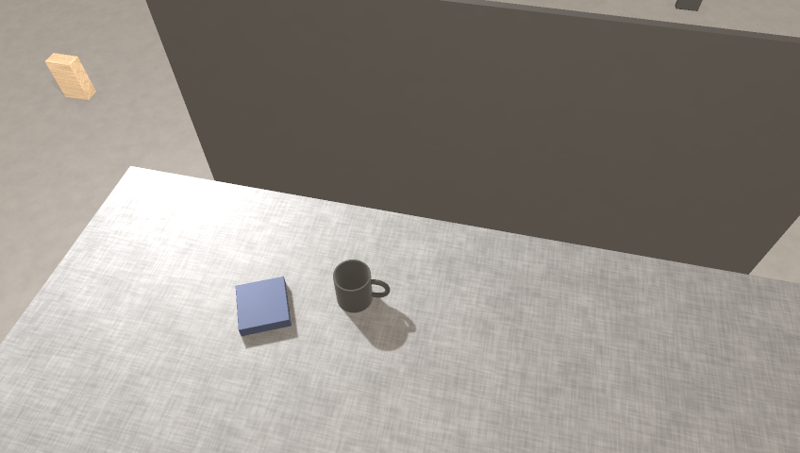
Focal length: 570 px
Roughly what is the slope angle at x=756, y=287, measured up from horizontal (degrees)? 0
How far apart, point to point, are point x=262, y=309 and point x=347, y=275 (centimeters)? 17
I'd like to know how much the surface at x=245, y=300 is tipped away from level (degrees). 0
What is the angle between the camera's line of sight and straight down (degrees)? 38
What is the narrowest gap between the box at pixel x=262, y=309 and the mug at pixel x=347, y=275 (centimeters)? 9
